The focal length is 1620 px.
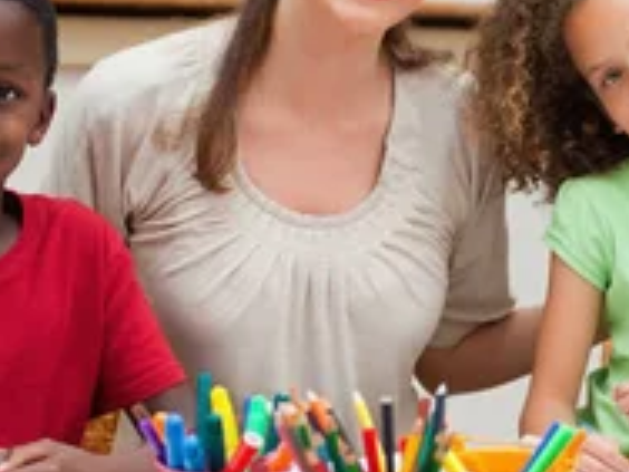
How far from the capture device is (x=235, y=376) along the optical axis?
6.31ft

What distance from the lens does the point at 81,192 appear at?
6.38 feet

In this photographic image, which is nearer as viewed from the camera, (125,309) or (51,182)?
(125,309)

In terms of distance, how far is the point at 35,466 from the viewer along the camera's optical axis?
1321 millimetres

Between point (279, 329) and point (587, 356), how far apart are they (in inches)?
14.0

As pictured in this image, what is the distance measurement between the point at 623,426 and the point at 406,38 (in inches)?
22.5

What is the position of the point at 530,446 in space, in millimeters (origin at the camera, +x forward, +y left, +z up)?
(1314, -175, -172)

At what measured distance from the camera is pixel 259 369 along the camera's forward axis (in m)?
1.91

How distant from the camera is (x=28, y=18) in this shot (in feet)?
5.02

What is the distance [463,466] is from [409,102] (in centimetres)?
88

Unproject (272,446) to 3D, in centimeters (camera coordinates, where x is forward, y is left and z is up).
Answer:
(120, 3, -15)

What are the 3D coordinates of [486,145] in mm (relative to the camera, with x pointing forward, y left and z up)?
(1980, -210, 111)

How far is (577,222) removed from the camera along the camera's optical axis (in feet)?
6.15

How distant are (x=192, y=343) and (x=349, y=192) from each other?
253mm

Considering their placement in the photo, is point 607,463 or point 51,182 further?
point 51,182

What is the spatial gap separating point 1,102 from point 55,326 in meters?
0.21

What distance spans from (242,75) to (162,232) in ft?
0.68

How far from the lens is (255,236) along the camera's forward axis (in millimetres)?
1892

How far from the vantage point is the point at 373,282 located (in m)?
1.90

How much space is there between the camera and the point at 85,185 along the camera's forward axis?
194 centimetres
